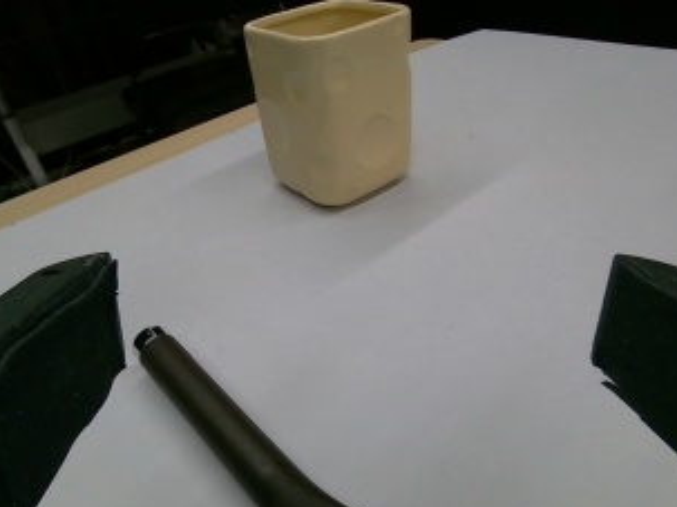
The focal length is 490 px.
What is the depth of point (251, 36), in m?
0.289
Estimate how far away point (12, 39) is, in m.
1.585
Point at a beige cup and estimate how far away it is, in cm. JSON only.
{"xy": [329, 48], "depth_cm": 25.5}
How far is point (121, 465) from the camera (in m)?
0.195
